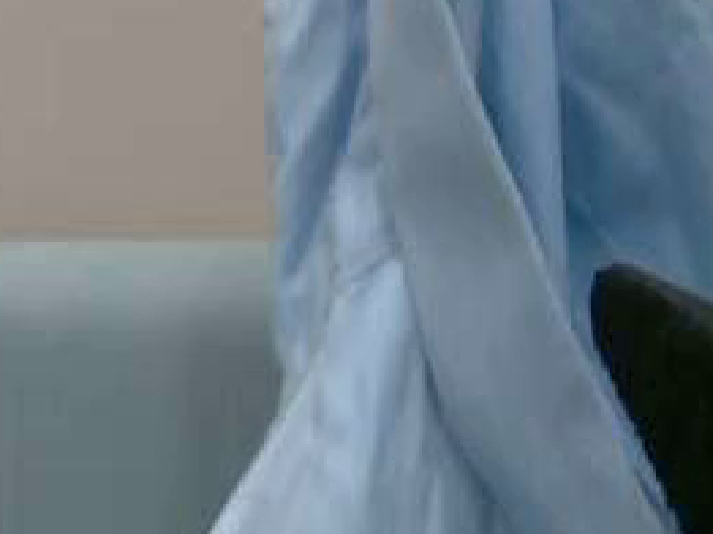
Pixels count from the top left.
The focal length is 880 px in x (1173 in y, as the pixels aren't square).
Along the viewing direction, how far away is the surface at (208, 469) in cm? 62.4
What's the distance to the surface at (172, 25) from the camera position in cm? 74.0
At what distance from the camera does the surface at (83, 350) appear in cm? 57.9
